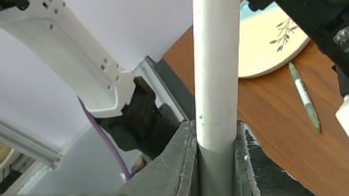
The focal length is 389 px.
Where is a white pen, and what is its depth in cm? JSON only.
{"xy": [215, 68], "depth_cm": 10.9}
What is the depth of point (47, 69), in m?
0.775
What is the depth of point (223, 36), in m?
0.105
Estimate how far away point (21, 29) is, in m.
0.399
